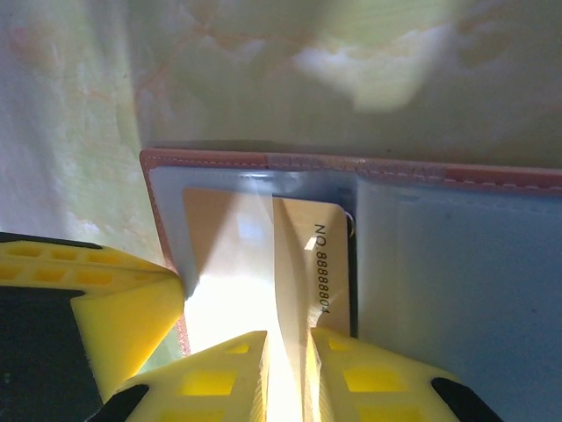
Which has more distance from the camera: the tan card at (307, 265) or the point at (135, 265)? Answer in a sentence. Of the pair the point at (135, 265) and the tan card at (307, 265), the one farther out is the point at (135, 265).
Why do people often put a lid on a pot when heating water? A lid keeps heat and steam in, so the water boils sooner.
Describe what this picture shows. A yellow and black gripper is reaching over an open card holder with clear pockets and a reddish-brown edge, which has a tan card in it and lies on a marbled surface.
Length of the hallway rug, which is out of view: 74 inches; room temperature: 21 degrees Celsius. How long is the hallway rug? The hallway rug is 74 inches long.
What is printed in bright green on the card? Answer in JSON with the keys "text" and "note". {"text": "NO. followed by a row of digits, mostly 8s", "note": "The printing is dark, not bright green."}
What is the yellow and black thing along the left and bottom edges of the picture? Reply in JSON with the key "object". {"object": "robot gripper"}
